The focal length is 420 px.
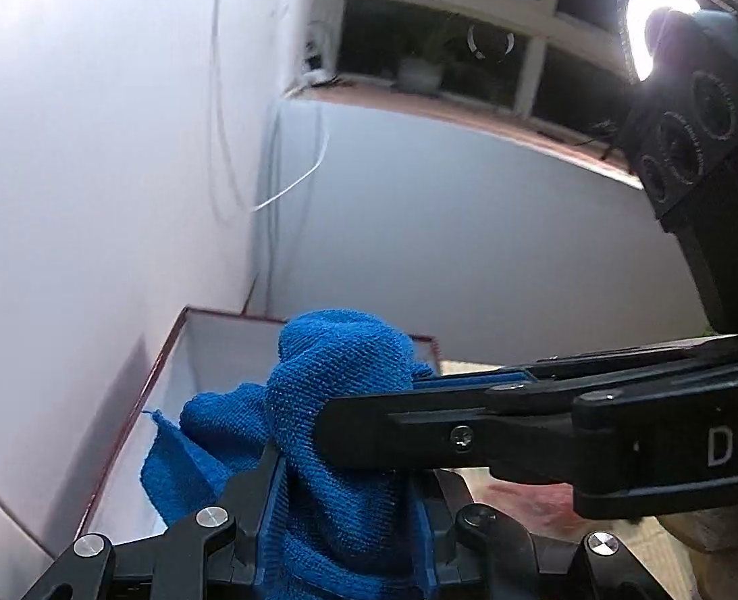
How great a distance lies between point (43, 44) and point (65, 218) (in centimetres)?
7.7

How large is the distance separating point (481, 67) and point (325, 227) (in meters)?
0.903

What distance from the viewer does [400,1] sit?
3.424 ft

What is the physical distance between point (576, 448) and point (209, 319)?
252 mm

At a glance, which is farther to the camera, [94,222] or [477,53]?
[477,53]

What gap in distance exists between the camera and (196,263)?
1.173ft

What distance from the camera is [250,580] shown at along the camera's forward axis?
0.197 ft

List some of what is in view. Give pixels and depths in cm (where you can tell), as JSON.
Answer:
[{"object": "bunched blue cloth", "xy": [340, 523], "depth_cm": 9.0}, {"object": "bright lamp", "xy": [658, 24]}]

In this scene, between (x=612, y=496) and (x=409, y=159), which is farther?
(x=409, y=159)

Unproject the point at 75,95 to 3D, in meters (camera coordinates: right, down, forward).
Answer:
(-0.120, -0.089, 0.127)

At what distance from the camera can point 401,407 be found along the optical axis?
0.290ft

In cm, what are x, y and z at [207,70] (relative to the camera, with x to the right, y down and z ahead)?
(-12.5, -18.6, 27.9)

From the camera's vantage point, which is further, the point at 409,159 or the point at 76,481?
the point at 409,159

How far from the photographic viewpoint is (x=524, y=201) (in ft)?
2.221

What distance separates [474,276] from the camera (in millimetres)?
755

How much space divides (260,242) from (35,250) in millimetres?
568

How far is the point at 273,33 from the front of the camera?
0.466 m

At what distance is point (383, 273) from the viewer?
74.5 cm
